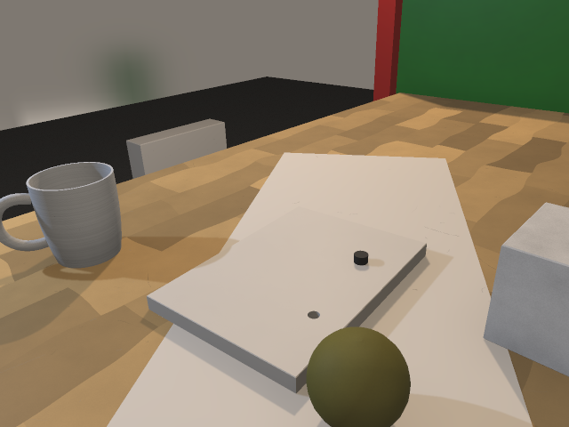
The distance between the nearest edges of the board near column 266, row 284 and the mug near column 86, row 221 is 9.0 centimetres.
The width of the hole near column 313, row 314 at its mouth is 0.9 centimetres.
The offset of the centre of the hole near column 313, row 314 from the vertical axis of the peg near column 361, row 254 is 8.3 centimetres.
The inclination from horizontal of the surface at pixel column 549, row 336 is 90°.
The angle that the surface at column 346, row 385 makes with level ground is 51°.
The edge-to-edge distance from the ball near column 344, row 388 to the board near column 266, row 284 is 1.2 centimetres.
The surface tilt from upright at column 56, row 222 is 3°.
